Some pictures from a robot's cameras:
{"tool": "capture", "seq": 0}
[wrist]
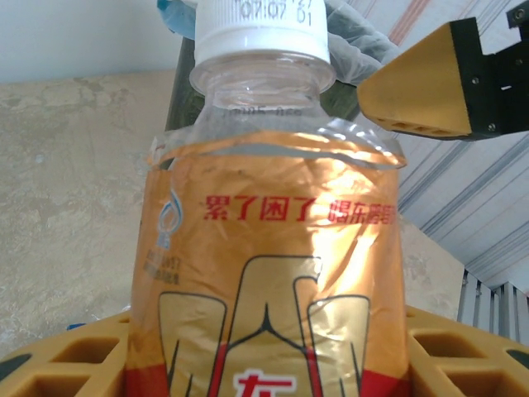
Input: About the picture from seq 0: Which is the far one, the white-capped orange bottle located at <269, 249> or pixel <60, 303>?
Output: pixel <60, 303>
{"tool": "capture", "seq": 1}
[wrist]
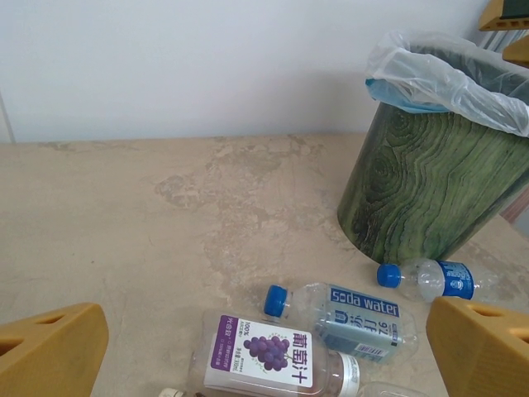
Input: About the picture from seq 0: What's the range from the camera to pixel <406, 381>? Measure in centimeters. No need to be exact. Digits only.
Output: 6
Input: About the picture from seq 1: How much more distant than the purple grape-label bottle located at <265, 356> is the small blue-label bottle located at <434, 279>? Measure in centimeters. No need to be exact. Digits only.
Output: 11
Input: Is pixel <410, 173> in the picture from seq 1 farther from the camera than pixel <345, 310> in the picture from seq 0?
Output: Yes.
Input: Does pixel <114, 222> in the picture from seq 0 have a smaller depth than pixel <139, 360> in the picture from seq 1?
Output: No.
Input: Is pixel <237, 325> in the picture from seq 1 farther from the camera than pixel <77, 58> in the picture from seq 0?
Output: No.
